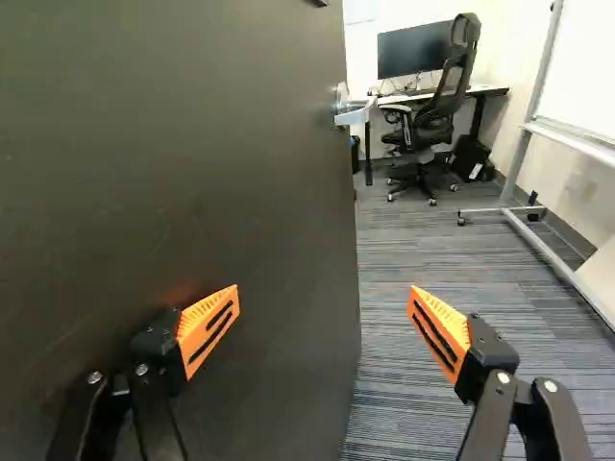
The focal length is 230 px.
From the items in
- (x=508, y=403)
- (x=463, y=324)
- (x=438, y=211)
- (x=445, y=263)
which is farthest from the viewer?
(x=438, y=211)

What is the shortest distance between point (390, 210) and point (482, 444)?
6.778ft

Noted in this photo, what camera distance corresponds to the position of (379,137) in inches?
108.93

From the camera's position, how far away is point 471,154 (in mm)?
2251

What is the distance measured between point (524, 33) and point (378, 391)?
2.678m

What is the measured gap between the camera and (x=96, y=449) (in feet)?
0.266

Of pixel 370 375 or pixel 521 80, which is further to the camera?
pixel 521 80

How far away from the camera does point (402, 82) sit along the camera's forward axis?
238.4cm

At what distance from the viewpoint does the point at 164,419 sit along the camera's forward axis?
0.280 feet

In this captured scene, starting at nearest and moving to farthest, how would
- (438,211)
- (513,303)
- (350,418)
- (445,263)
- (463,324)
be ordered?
1. (463,324)
2. (350,418)
3. (513,303)
4. (445,263)
5. (438,211)

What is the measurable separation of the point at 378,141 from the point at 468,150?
97.4cm

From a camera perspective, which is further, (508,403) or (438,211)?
(438,211)

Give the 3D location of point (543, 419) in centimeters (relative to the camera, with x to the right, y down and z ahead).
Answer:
(9.3, 7.3, 8.8)

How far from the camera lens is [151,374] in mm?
102

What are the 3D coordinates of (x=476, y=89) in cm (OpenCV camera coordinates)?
(139.5, -131.2, 196.3)

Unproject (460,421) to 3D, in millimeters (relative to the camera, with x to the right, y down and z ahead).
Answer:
(522, 653, 804)

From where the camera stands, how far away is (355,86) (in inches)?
98.55

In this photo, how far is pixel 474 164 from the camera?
2183mm

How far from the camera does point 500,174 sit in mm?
2079

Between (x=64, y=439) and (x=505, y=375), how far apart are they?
0.180 meters

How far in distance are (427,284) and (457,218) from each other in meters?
0.787

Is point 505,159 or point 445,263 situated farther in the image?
point 505,159

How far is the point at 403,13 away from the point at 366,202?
1886mm
